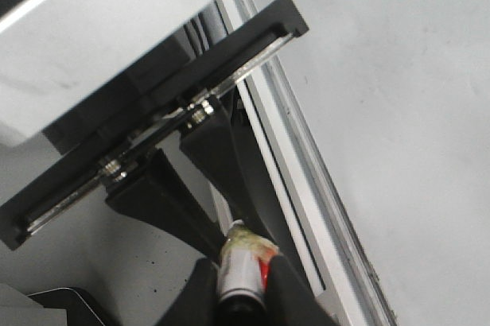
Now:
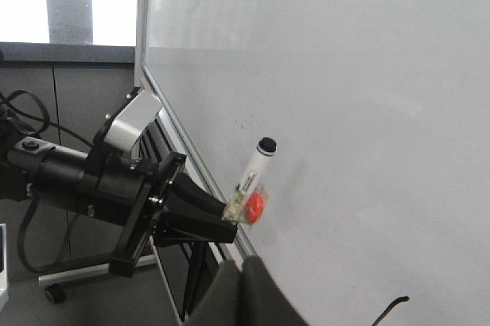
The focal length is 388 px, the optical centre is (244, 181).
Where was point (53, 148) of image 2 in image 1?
moved
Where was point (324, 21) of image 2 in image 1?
out of view
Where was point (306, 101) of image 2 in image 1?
out of view
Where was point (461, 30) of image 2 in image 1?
out of view
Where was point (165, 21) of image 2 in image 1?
out of view
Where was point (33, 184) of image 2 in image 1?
moved
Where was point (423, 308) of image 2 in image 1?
out of view
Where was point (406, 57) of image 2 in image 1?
out of view
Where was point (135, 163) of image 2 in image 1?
moved
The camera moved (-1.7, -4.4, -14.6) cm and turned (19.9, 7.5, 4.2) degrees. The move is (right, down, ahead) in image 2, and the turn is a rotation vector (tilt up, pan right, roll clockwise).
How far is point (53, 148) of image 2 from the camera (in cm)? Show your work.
Same point in image 1: it moved, so can't triangulate
Depth ≈ 34.2 cm
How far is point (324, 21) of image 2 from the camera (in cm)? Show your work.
Same point in image 1: out of view, so can't triangulate
Depth ≈ 31.3 cm
